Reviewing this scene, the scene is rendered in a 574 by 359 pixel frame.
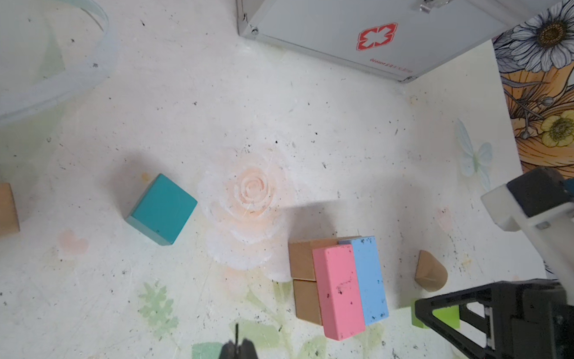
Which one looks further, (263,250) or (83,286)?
(263,250)

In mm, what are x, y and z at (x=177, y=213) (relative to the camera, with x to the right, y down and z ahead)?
(-68, 20, 169)

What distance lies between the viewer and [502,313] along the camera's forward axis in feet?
0.765

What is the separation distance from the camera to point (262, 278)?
23.0 cm

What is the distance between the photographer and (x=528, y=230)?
248 millimetres

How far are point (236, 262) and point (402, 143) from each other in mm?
262

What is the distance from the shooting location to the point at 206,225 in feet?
0.687

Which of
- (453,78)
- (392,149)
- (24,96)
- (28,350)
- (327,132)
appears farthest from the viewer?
(453,78)

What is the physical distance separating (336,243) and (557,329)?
14.1 cm

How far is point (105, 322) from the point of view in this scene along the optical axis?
157mm

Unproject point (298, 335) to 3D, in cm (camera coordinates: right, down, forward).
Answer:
(0.8, 12.2, 24.0)

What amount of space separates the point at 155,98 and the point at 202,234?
100 millimetres

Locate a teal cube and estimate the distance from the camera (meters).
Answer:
(162,209), 0.164 meters

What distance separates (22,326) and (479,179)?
0.559 metres

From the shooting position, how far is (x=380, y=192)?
0.343 m

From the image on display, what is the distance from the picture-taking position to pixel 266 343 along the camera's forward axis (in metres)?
0.220

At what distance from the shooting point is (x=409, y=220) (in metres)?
0.364

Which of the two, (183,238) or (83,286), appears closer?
(83,286)

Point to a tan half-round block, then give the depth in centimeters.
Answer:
(431, 270), 34.2 centimeters
